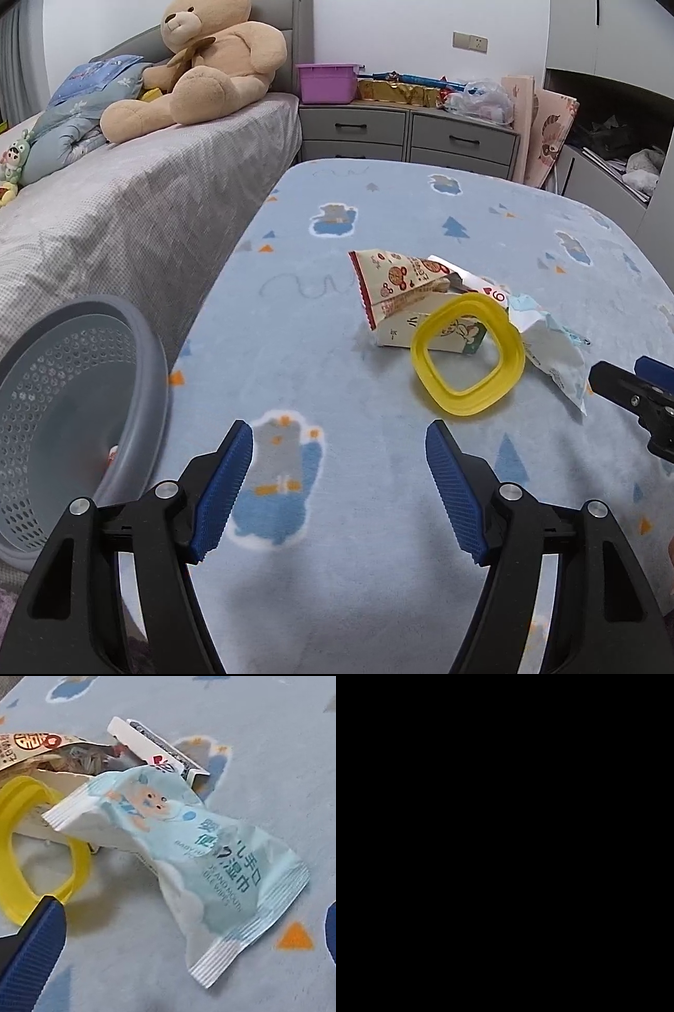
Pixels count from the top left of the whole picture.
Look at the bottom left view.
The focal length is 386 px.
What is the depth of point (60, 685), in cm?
37.8
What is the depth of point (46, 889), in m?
0.208
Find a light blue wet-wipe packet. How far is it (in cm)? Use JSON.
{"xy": [196, 858], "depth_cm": 15.2}
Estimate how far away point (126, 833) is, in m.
0.155
